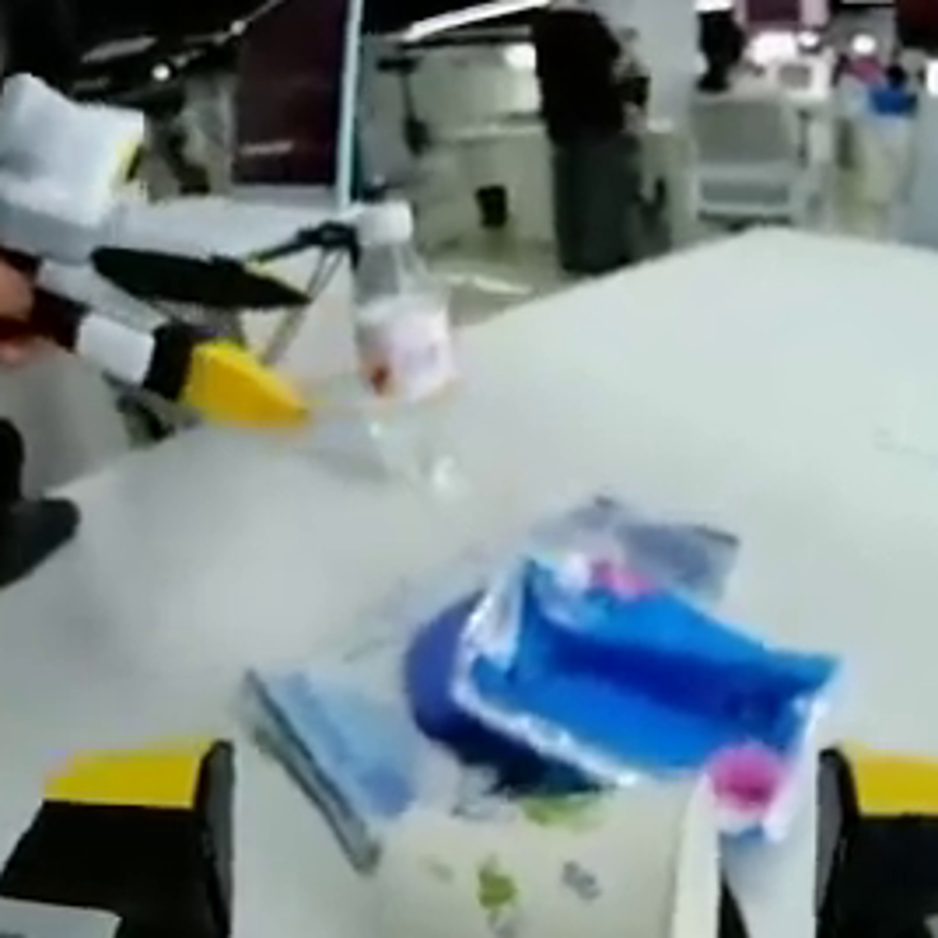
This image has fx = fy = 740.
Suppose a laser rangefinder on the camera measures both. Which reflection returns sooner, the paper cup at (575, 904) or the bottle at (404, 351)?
the paper cup
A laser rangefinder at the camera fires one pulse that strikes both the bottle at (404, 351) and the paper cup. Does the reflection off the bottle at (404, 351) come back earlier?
no
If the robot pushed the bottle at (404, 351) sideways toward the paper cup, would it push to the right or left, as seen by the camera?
right
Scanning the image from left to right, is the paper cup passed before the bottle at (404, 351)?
no
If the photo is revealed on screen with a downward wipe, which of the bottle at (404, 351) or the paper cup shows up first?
the bottle
